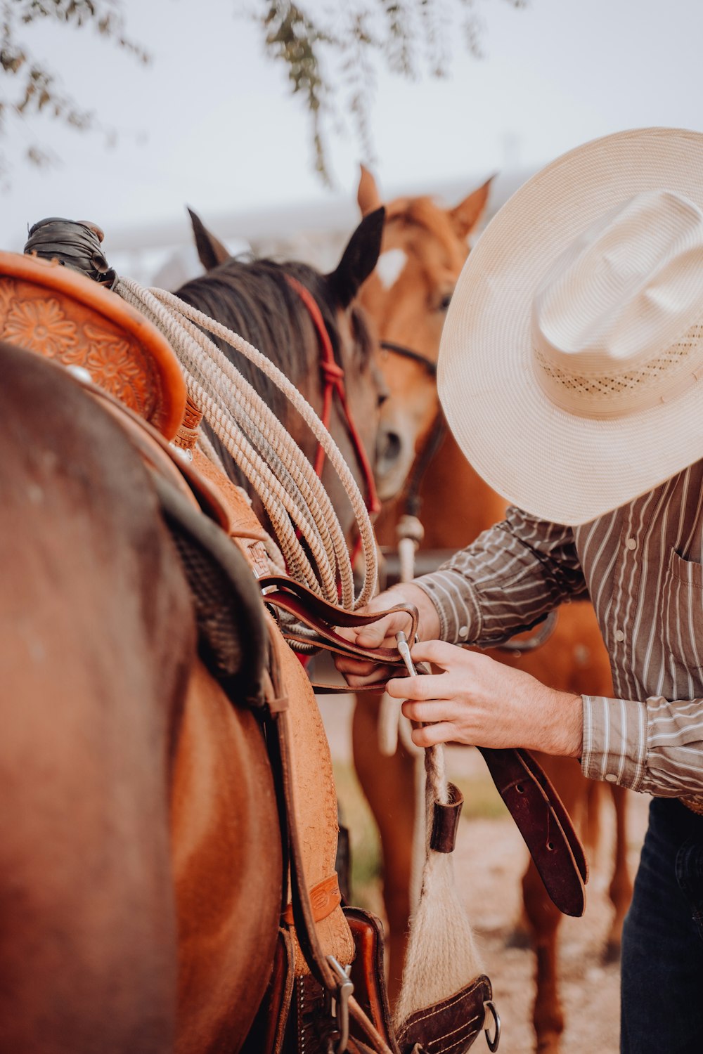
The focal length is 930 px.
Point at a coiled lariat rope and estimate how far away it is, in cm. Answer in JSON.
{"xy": [268, 446], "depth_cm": 107.1}
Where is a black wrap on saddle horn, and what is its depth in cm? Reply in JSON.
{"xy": [72, 246], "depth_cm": 90.4}
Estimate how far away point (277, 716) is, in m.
0.76
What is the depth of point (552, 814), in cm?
99.8
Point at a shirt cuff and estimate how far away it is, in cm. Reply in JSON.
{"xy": [614, 740], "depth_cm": 99.5}
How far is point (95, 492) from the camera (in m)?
0.59
